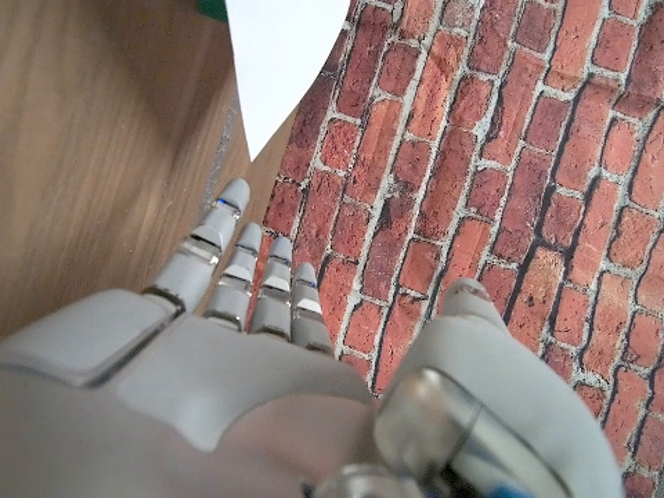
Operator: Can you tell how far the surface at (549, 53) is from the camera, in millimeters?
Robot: 573 mm
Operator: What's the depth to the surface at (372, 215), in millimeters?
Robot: 577 mm
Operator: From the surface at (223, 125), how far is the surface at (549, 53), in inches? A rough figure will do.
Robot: 24 in
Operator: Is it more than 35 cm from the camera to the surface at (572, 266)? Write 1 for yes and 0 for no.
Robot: 1
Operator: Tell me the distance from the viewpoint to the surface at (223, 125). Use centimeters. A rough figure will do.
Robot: 29 cm
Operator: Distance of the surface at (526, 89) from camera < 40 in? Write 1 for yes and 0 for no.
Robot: 1
